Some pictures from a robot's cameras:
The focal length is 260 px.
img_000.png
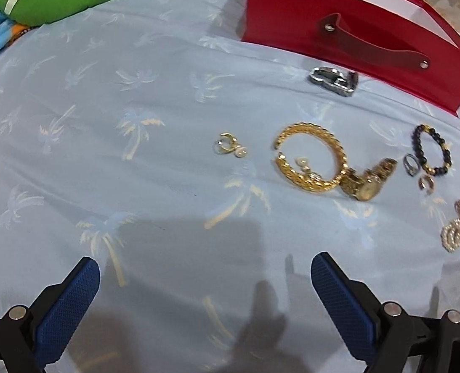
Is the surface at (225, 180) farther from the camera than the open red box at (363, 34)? nope
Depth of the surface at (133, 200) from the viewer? 16.4 cm
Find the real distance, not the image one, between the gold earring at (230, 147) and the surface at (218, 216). 5.6 cm
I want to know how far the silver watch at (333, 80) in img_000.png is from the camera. 24.1 cm
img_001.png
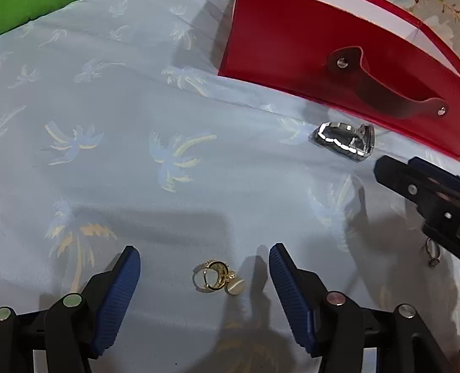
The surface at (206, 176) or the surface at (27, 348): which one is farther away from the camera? the surface at (206, 176)
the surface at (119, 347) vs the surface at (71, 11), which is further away the surface at (71, 11)
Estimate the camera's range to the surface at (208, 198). 14.7 cm
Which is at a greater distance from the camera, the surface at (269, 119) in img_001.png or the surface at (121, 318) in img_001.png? the surface at (269, 119) in img_001.png
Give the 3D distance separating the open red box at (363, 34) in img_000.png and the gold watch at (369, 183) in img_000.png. 18.1 cm
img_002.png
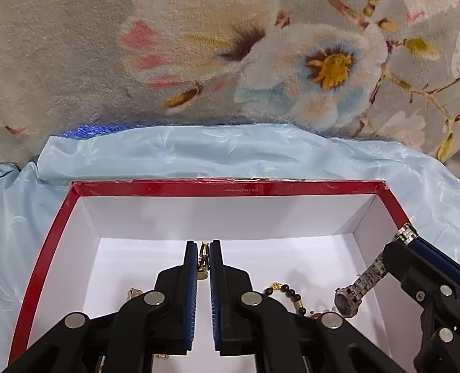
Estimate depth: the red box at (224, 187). 23.5 cm
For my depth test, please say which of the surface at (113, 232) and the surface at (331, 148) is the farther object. the surface at (331, 148)
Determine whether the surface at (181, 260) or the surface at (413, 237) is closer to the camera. the surface at (413, 237)
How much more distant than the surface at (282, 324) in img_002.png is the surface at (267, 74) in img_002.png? 23.3 cm
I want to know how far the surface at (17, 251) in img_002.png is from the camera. 22.3 cm
